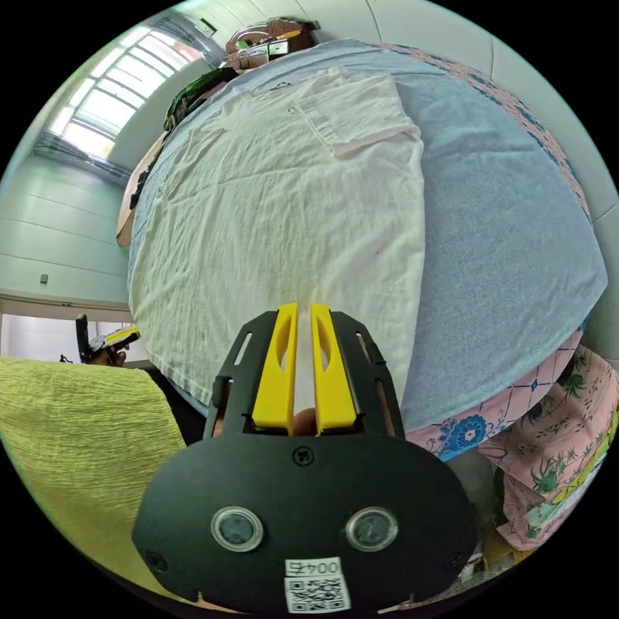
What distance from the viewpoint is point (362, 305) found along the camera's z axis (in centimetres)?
20.4

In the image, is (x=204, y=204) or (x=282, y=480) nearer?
(x=282, y=480)

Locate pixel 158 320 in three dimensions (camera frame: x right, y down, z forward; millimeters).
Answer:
(-346, 22, 345)

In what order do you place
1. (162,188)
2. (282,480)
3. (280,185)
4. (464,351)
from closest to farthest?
(282,480), (464,351), (280,185), (162,188)

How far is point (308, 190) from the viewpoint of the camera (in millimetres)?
235

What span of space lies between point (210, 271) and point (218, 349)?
0.13 meters

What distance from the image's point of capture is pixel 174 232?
13.76 inches

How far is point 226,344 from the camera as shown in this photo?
0.27 m

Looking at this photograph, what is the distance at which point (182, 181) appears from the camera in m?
0.37

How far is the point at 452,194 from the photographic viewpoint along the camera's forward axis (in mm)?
173

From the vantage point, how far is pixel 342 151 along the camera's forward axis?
0.22 m

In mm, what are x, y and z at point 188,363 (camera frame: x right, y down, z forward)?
(-227, 100, 298)

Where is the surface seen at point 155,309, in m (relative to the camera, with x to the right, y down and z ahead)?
(-0.365, -0.002, 0.352)

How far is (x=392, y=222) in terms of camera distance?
0.20m

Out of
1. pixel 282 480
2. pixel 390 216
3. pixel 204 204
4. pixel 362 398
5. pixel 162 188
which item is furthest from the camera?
pixel 162 188

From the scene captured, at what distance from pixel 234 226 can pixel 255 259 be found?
0.08 m

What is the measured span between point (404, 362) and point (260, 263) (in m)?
0.22

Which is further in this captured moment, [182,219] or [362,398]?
[182,219]

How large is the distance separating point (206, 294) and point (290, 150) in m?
0.29

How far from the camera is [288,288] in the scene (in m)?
0.24

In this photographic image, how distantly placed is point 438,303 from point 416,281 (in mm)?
35

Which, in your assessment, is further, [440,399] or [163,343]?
[163,343]

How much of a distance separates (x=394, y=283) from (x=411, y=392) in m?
0.12
